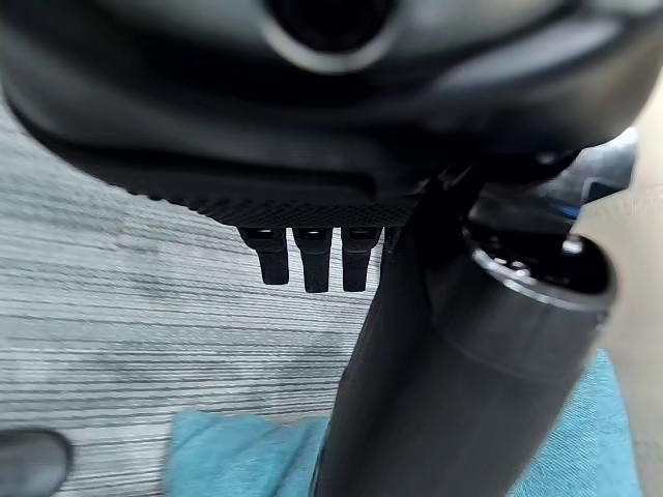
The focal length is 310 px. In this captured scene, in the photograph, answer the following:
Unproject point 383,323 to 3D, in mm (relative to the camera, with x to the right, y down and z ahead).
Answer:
(8, 14, 71)

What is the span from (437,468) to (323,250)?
10.0cm

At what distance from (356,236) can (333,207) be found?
54 mm

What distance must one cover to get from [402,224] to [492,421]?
0.171ft

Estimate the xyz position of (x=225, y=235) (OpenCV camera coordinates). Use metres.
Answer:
(-0.178, -0.037, 0.462)

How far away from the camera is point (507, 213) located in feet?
0.195

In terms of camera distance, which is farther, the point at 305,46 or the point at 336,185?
the point at 336,185

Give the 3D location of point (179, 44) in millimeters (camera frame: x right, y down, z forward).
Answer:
(-23, -30, 43)

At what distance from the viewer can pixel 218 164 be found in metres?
0.059

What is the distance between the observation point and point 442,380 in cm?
6.1

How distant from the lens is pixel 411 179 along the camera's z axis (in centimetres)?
6.3

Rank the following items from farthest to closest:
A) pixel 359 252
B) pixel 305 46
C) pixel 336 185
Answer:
pixel 359 252, pixel 336 185, pixel 305 46

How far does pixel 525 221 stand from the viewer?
0.195 feet

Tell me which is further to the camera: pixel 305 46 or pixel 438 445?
pixel 438 445

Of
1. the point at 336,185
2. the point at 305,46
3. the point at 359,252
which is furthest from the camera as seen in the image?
the point at 359,252

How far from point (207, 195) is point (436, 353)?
58mm

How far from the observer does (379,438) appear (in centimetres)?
7.2

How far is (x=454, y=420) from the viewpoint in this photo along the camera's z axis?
6.3 cm

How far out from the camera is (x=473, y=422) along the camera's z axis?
0.204ft

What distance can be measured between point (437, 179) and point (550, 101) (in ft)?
0.070

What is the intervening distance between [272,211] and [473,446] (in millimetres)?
71

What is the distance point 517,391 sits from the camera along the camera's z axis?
58 millimetres

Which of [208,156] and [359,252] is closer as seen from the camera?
[208,156]
